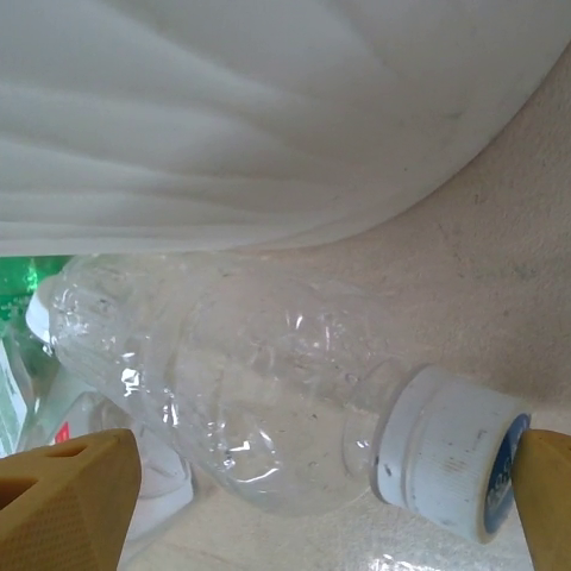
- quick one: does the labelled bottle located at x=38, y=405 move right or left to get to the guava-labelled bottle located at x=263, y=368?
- Right.
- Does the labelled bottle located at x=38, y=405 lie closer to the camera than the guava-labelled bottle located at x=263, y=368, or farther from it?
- Farther.
